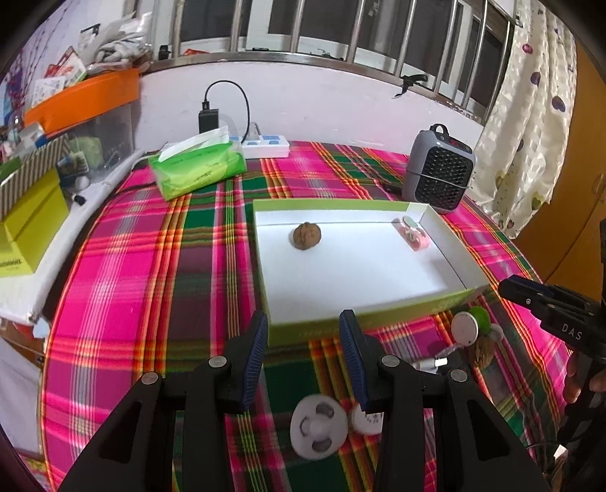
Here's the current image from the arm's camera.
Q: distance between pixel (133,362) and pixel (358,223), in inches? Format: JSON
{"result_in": 11.3}
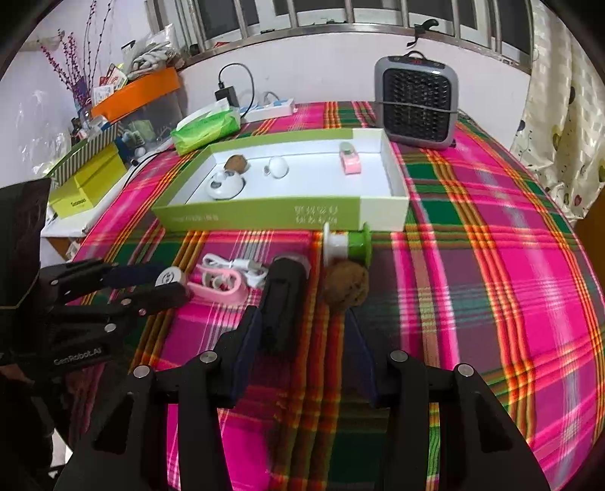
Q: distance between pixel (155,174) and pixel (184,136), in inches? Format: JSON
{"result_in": 3.8}
